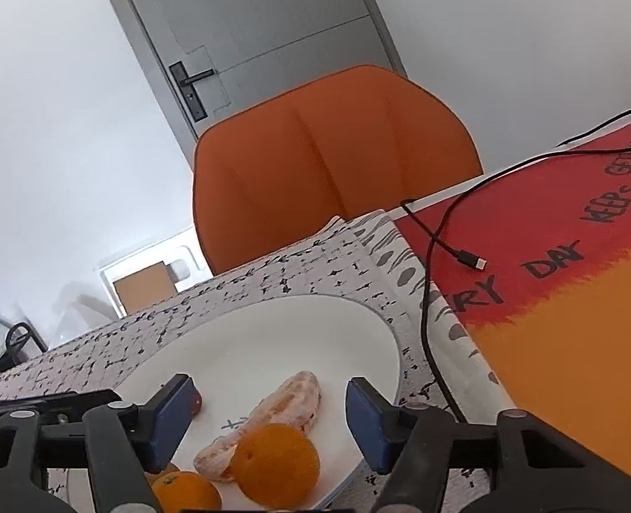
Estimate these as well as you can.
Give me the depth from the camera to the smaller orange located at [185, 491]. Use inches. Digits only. 7.1
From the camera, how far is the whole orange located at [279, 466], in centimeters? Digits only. 17.0
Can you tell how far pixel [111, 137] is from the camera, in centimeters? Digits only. 154.5
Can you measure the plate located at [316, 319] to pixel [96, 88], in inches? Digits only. 62.3
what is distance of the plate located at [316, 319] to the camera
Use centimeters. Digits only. 29.2
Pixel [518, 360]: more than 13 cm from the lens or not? yes
